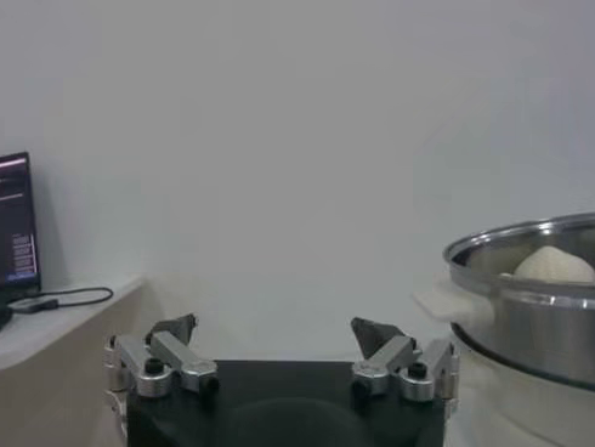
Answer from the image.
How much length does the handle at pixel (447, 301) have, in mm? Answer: 68 millimeters
